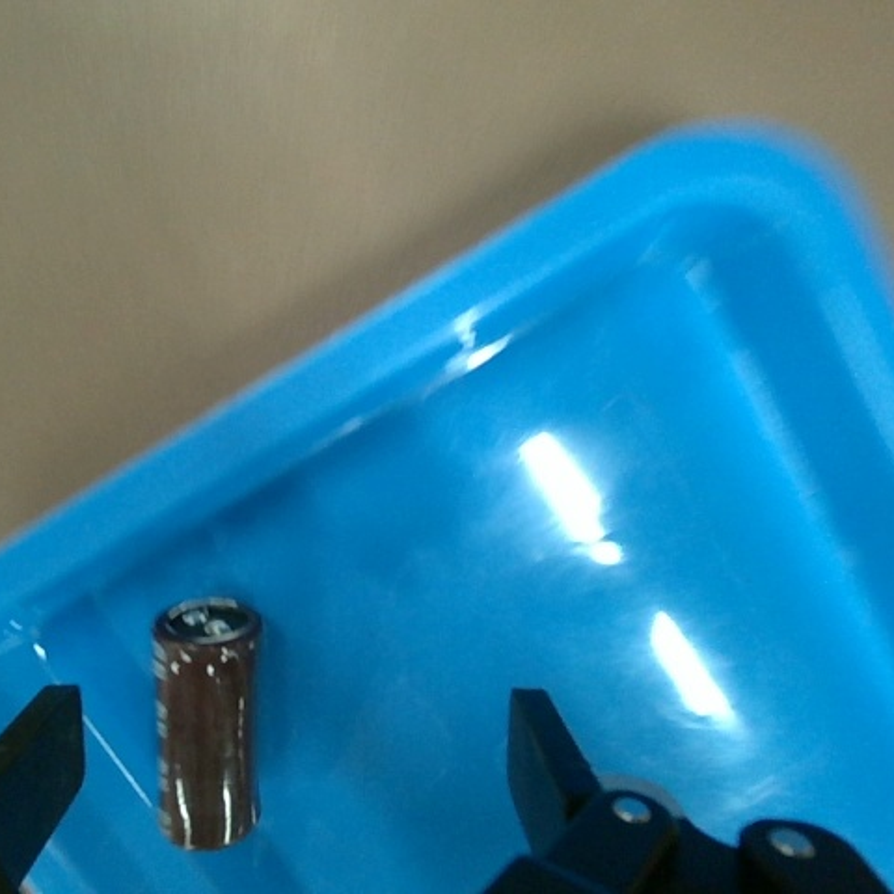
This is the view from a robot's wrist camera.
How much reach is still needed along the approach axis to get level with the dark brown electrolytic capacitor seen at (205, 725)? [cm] Approx. 1.9 centimeters
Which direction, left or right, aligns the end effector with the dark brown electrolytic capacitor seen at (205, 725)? Left
